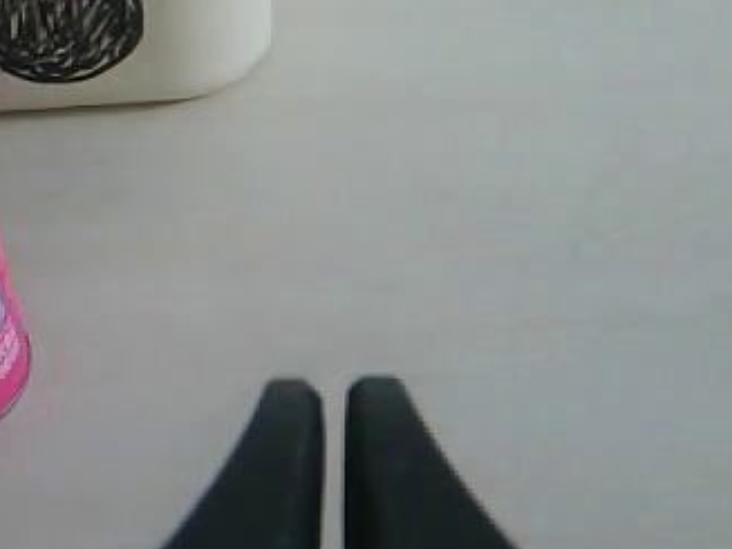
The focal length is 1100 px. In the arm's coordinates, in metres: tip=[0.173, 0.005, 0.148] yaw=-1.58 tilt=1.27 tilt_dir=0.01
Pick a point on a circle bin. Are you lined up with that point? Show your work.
Circle bin: at (139, 3)
Where the gripper would land if lowered straight down: below the picture
Gap right in the picture ~ -0.086 m
Gap up in the picture ~ 0.308 m
Picture right, in the arm's axes = (cos(yaw), sin(yaw)) = (cos(-1.58), sin(-1.58)) = (-0.009, -1.000)
Picture up, in the arm's axes = (-sin(yaw), cos(yaw)) = (1.000, -0.009)
Move = gap right * picture right + gap up * picture up = -0.086 * (-0.009, -1.000) + 0.308 * (1.000, -0.009) = (0.309, 0.083) m
New position = tip + move = (0.173, 0.005) + (0.309, 0.083) = (0.482, 0.088) m
Length of the move = sqrt(0.309**2 + 0.083**2) = 0.320 m
Lined up (within 0.02 m)? 0.320 >= 0.02, so no
